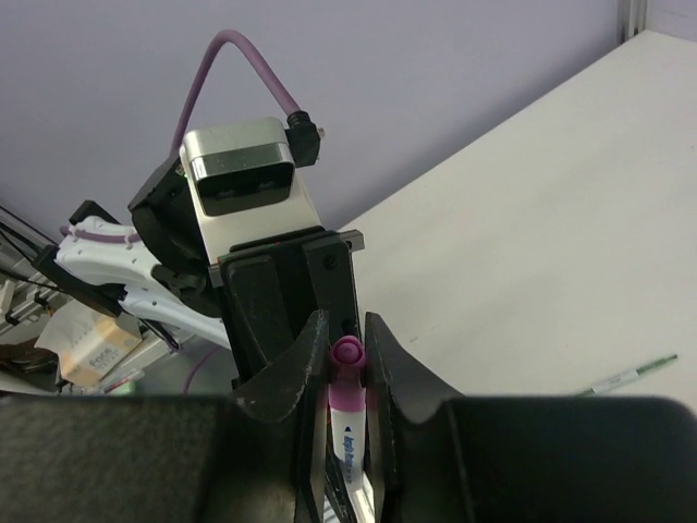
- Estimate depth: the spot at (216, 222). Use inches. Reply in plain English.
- The spot at (216, 222) appears at a camera distance of 8.0 inches.
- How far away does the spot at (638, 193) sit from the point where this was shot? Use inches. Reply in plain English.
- From the lens, the spot at (638, 193) is about 22.8 inches away.
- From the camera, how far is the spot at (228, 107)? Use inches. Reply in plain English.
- Seen from the camera, the spot at (228, 107) lies at a depth of 24.2 inches.
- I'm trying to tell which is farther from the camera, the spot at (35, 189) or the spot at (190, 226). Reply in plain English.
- Given the spot at (35, 189) and the spot at (190, 226), the farther one from the lens is the spot at (35, 189).
